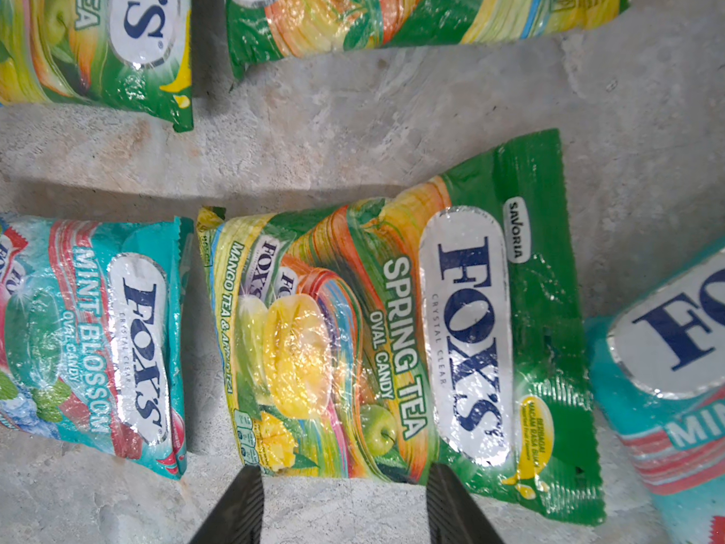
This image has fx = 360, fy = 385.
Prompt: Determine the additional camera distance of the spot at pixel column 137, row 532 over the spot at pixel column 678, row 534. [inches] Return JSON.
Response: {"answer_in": 3.0}

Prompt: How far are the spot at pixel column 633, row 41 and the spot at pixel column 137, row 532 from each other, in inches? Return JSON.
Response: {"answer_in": 14.0}

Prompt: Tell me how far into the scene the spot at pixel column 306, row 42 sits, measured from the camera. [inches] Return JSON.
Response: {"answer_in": 5.9}

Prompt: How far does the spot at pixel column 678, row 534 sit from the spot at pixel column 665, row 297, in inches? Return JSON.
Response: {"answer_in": 3.4}

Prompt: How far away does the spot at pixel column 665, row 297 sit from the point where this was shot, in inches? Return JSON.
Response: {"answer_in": 5.3}

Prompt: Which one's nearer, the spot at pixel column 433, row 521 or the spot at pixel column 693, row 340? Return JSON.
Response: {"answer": "spot at pixel column 433, row 521"}

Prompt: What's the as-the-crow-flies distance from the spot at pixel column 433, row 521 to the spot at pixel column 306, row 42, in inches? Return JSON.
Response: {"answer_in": 6.4}

